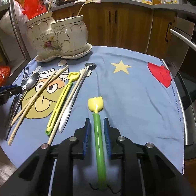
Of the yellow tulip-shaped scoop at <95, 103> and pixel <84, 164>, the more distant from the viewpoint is the yellow tulip-shaped scoop at <95, 103>.
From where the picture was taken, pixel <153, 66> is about 0.203m away.
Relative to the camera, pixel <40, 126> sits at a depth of 0.126m.
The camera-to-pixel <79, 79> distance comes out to 0.180m.
